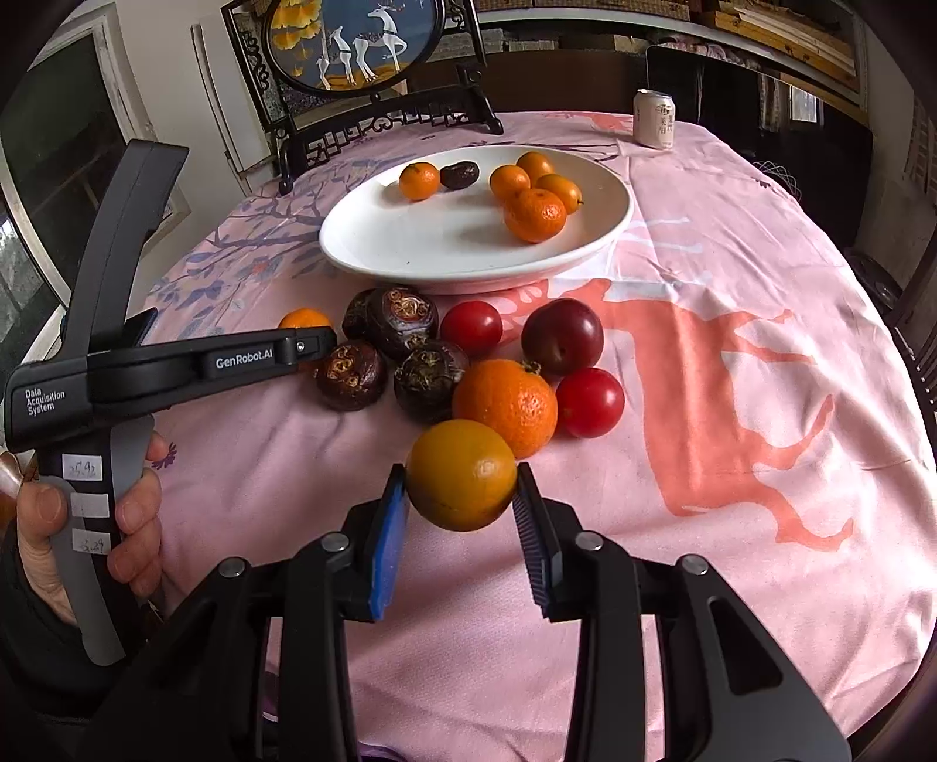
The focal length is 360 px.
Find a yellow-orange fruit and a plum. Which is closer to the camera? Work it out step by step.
Yellow-orange fruit: at (462, 462), depth ≈ 10.4 cm
Plum: at (561, 335), depth ≈ 15.8 cm
Comparison: 10.4 < 15.8
Answer: yellow-orange fruit
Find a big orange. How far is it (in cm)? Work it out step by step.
Position in the image: (506, 404)
Edges: (466, 373), (555, 432)
Size in the image = √((555 - 466)² + (432 - 373)²) = 107 px
Actual size ≈ 4.2 cm
Depth = focal length × actual size / size in the image = 360 × 4.2 / 107 = 14.1 cm
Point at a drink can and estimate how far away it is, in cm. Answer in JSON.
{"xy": [655, 119], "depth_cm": 35.5}
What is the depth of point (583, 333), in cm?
15.5
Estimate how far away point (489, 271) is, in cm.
18.5
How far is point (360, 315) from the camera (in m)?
0.207
